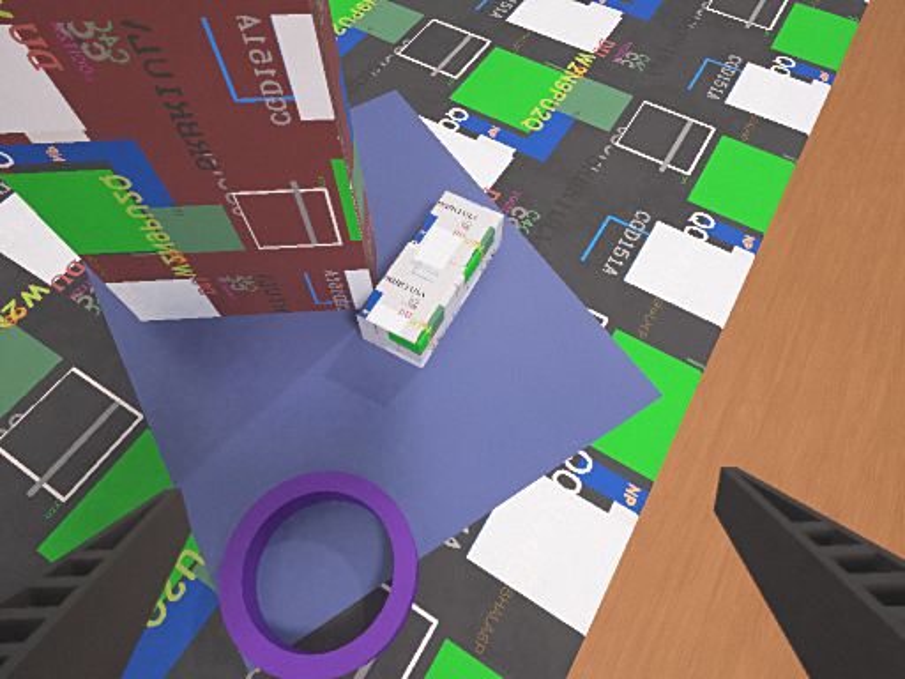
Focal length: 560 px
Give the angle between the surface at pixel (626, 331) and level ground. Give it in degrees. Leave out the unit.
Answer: 0
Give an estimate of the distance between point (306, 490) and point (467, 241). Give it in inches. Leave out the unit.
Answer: 7.1
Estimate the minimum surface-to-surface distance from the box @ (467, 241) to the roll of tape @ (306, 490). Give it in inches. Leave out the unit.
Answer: 3.2
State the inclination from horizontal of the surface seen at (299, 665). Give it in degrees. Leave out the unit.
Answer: 0
